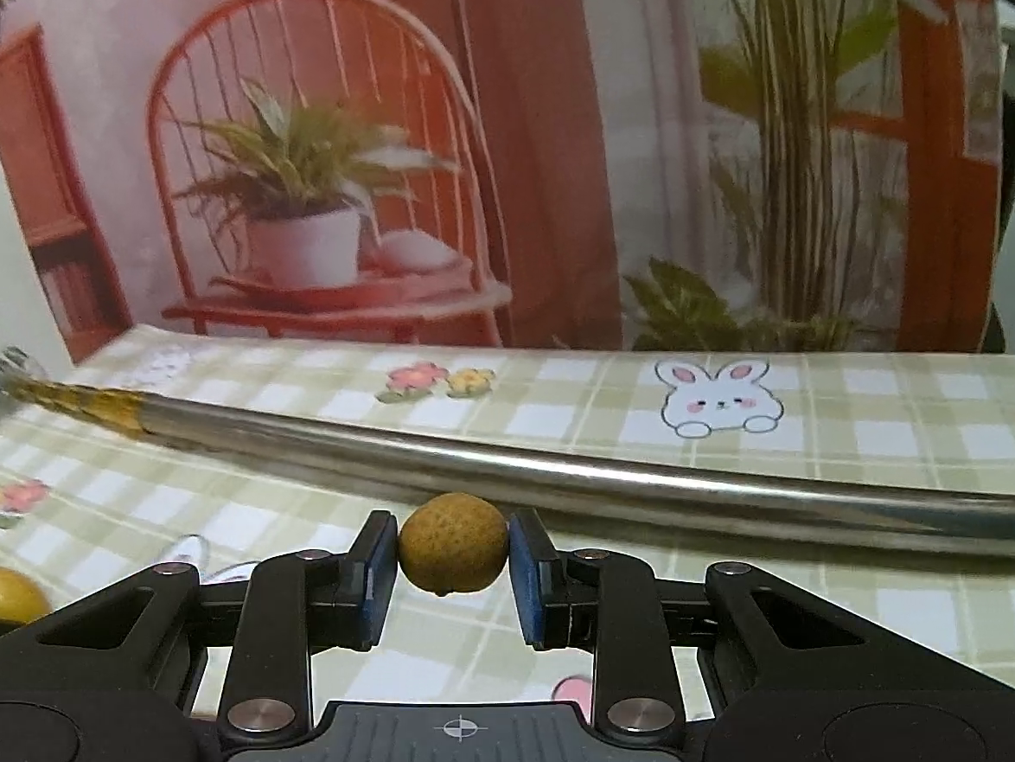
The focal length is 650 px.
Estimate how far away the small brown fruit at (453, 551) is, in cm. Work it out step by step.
Physical size ~ 2.3 cm
Opposite edges: (445, 494), (460, 592)
Size in the image = sqrt((460 - 445)**2 + (592 - 494)**2) = 99 px
Distance = focal length * physical size / size in the image = 650 * 2.3 / 99 = 15.1 cm
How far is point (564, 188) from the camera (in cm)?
60.4
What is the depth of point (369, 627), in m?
0.096
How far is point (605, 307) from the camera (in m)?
0.657
